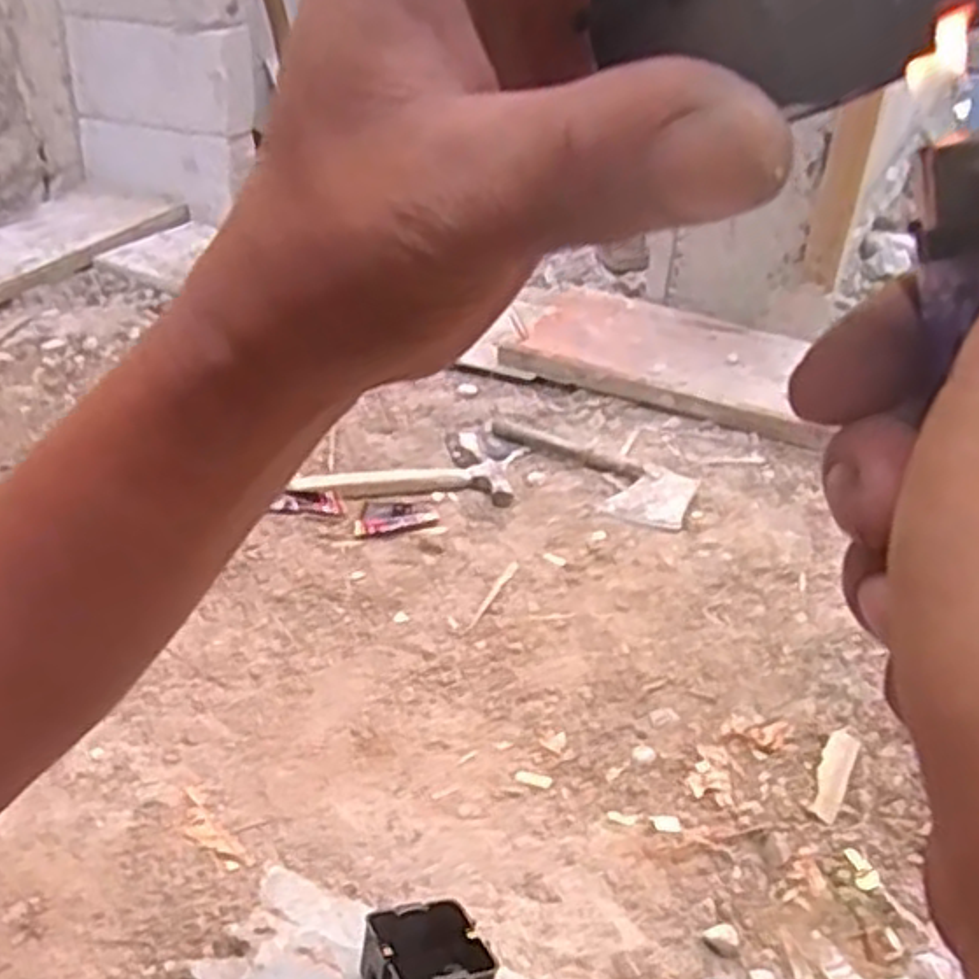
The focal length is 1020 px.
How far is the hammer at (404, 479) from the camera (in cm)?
145.0
